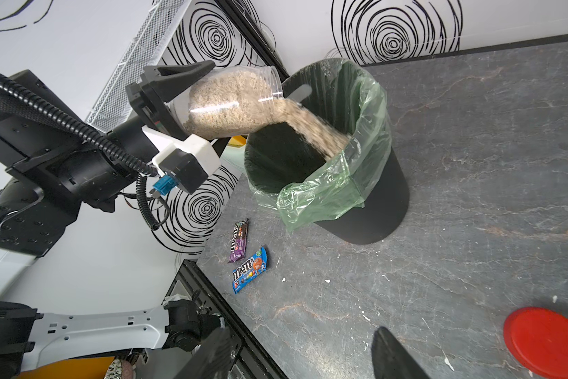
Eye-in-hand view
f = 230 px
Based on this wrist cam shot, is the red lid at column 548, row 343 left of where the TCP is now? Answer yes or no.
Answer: no
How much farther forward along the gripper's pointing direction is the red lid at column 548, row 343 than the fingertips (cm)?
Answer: 10.8 cm more.
